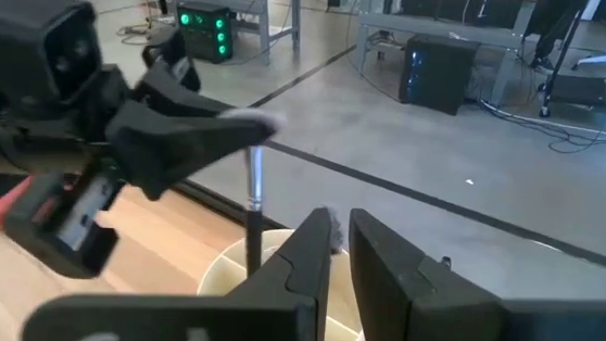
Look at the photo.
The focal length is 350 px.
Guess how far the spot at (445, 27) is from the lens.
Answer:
From the viewpoint of this photo, the spot at (445, 27) is 2.62 metres away.
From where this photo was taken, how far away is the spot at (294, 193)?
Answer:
In this image, the depth of the spot at (294, 193) is roughly 1.91 metres.
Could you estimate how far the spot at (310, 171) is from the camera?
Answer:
The spot at (310, 171) lies at roughly 2.08 metres from the camera.
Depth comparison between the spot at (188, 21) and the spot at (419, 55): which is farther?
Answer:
Comparing the spot at (188, 21) with the spot at (419, 55), the object at greater depth is the spot at (188, 21).
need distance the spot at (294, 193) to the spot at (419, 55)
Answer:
Straight-line distance, the spot at (294, 193) to the spot at (419, 55): 1.48 metres.
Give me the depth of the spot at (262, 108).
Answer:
The spot at (262, 108) sits 2.72 metres from the camera.
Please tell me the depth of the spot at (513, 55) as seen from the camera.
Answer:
The camera sees the spot at (513, 55) at a depth of 2.47 metres.
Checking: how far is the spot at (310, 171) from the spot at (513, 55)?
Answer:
The segment joining the spot at (310, 171) and the spot at (513, 55) has a length of 1.71 metres.
